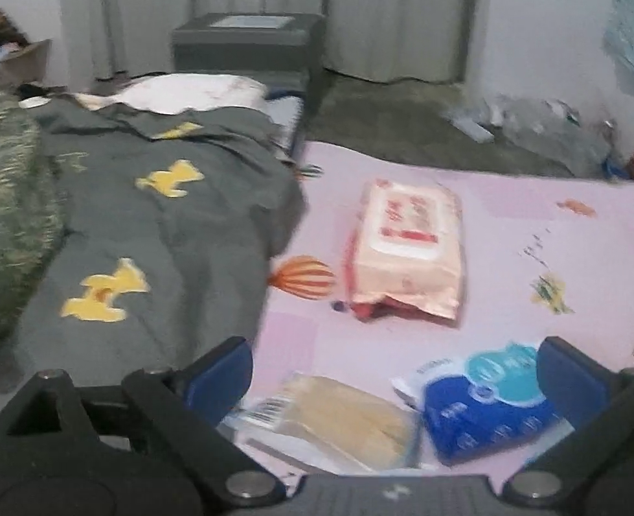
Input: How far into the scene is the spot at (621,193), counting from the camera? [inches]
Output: 25.3
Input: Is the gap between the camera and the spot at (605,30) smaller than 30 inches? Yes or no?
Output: no
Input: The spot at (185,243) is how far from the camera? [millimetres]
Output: 436
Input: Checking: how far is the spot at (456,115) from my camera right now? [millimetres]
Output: 1982
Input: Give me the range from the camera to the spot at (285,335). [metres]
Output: 0.433
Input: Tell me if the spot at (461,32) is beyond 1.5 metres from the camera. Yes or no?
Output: yes
